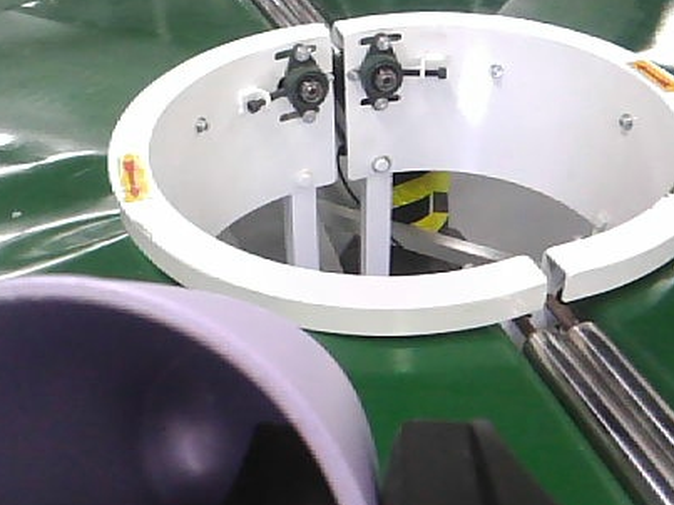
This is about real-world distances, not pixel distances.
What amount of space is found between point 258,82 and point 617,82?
43.6cm

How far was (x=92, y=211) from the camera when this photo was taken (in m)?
0.826

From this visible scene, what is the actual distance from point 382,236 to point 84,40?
0.499m

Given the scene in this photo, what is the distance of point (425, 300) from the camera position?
655 millimetres

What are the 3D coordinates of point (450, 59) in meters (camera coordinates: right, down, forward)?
(0.150, -0.256, 1.093)

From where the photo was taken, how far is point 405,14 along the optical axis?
110.1 centimetres

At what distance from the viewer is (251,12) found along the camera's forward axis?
3.964 feet

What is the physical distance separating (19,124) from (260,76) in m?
0.286

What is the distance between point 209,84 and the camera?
983 millimetres

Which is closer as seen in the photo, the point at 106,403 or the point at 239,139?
the point at 106,403

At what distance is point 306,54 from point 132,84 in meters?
0.219

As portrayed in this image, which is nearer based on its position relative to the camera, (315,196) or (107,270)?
(107,270)

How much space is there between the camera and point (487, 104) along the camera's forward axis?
3.632 feet

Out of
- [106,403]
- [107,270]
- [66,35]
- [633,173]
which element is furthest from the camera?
[66,35]

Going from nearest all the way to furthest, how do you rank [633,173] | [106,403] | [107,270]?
[106,403], [107,270], [633,173]

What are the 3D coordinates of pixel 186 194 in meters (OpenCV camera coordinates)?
(-0.167, -0.064, 0.924)

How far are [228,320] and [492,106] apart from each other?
3.410 feet

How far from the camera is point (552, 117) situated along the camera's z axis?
1065 millimetres

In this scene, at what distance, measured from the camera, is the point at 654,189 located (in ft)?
2.813

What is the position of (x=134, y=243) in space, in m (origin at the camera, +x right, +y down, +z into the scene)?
(-0.188, -0.009, 0.777)

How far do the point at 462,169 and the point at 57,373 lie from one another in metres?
1.046

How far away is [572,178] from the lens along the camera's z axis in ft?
3.529

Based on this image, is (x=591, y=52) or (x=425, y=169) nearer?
(x=591, y=52)
